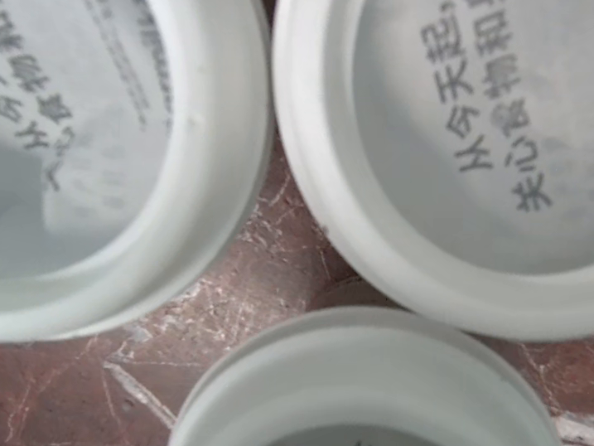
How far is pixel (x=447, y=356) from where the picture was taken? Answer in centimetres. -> 8.6 cm.
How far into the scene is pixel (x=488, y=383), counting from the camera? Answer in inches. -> 3.4 in.
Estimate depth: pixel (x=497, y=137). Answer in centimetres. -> 8.1 cm.
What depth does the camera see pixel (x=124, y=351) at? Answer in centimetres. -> 17.4 cm.
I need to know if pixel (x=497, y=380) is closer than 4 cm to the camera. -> No.
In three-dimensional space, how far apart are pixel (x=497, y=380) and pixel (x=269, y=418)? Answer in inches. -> 1.5 in.
